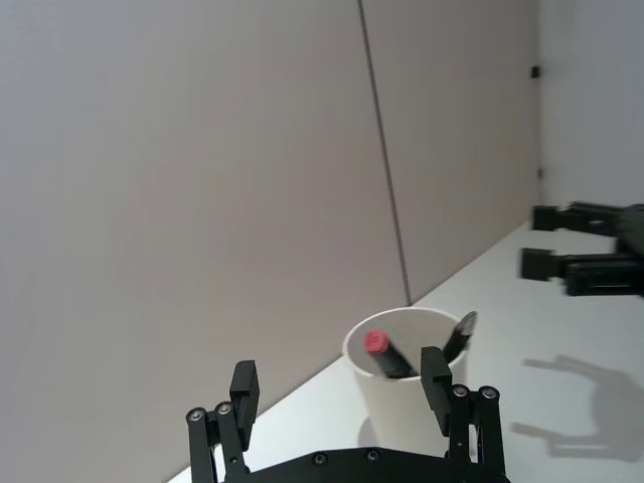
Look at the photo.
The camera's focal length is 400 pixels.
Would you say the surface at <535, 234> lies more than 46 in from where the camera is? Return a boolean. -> false
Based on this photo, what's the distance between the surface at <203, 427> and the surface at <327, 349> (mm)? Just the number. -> 323
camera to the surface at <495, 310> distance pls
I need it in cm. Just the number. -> 49.8
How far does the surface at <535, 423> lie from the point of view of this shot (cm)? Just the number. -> 33.5
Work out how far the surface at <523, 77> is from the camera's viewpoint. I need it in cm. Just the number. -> 65.4
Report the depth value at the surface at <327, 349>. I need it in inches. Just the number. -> 18.1
